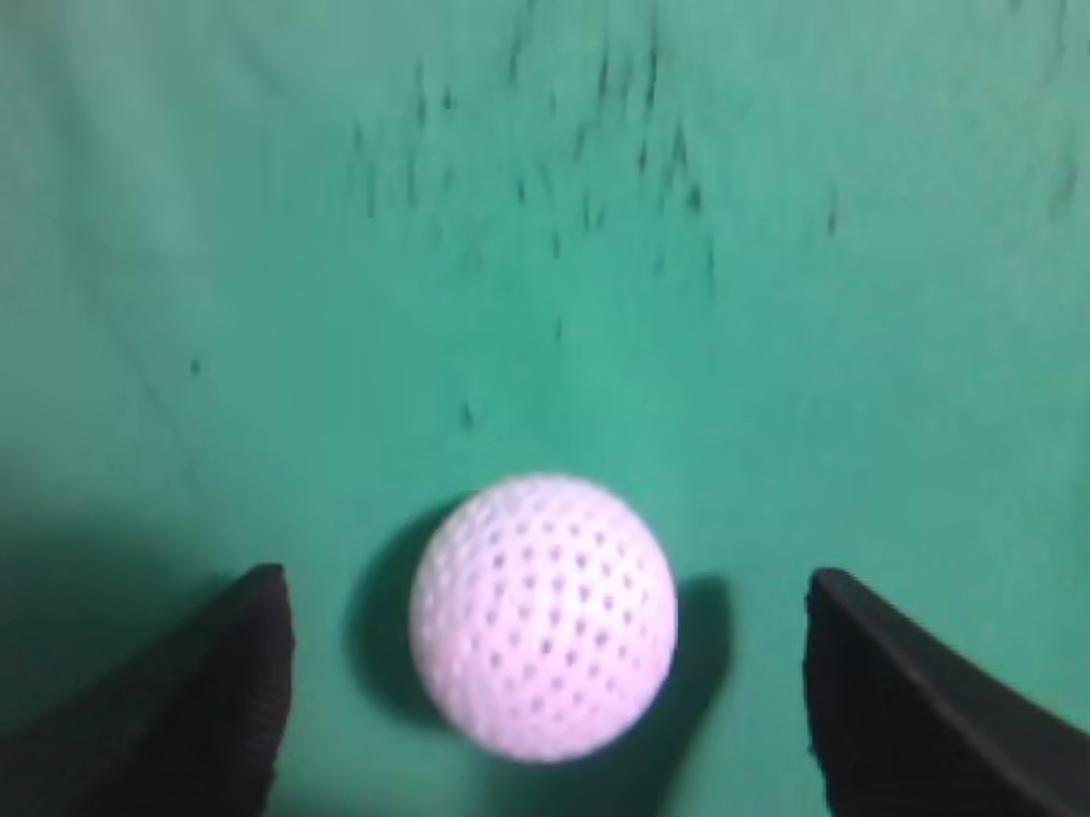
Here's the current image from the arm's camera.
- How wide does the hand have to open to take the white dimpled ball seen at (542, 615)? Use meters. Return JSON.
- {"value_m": 0.041}
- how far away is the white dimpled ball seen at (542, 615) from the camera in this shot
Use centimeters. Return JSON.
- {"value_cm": 11.8}
